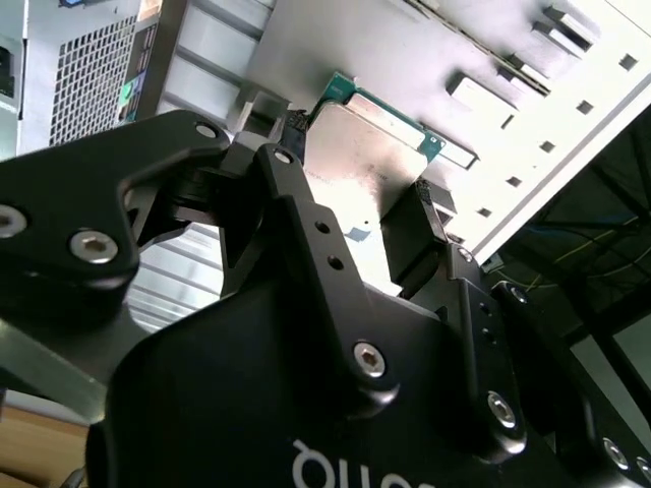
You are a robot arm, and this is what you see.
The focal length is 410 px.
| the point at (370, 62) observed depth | 12.0 inches |
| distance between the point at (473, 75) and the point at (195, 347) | 12.4 inches |
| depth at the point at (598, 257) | 56.8 inches |
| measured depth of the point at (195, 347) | 2.5 inches |
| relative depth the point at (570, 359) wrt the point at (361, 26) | -7.2 inches |
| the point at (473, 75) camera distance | 12.1 inches |
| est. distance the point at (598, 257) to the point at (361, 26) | 59.8 inches |
